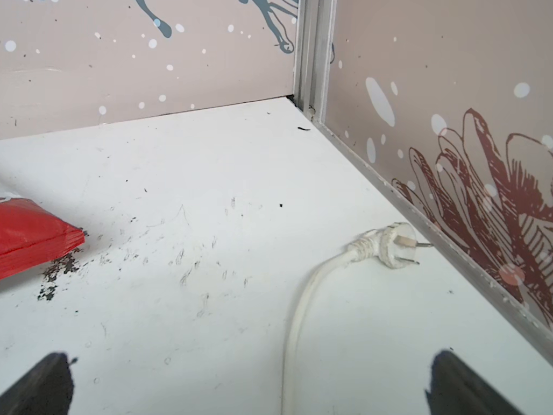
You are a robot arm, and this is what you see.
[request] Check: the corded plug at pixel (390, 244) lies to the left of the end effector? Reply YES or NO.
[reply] NO
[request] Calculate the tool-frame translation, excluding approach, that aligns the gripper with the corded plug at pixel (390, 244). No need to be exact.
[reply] right 11 centimetres, down 9 centimetres
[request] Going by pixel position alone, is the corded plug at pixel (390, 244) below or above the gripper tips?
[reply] above
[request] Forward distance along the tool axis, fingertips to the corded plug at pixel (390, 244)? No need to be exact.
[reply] 15 centimetres
